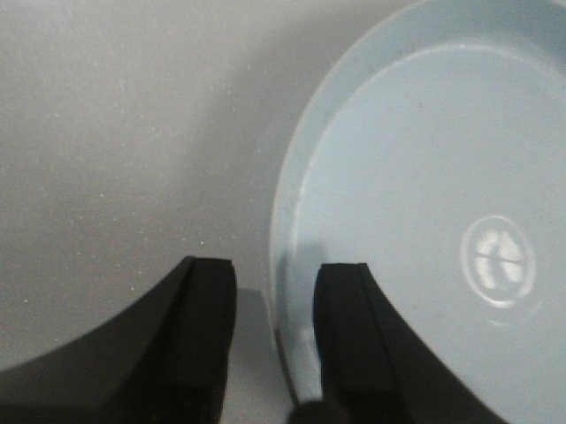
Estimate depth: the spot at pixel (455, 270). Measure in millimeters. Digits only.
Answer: 161
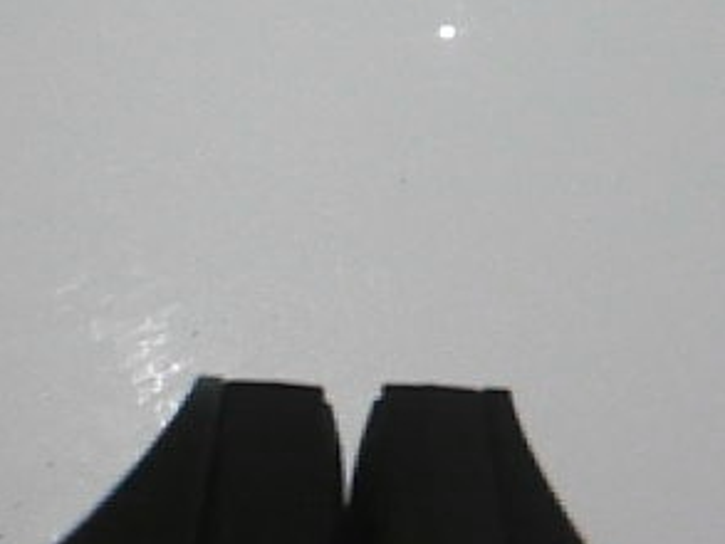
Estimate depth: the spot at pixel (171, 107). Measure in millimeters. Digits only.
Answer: 548
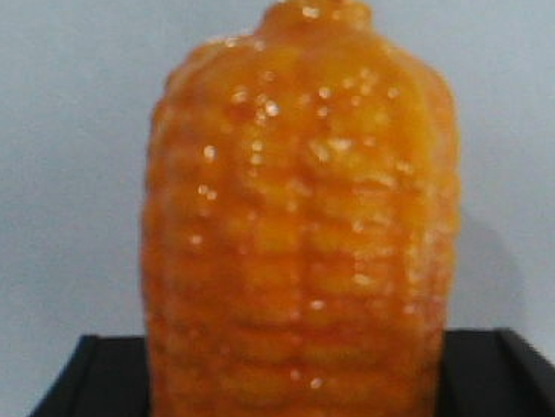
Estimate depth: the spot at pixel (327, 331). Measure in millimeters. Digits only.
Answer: 84
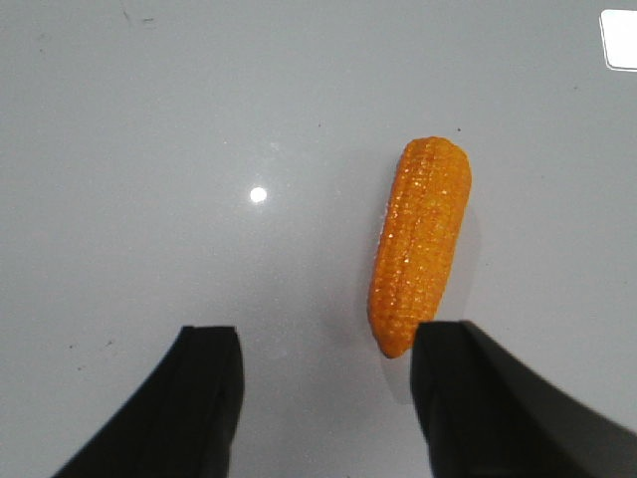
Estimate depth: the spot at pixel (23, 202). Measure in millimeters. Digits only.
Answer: 342
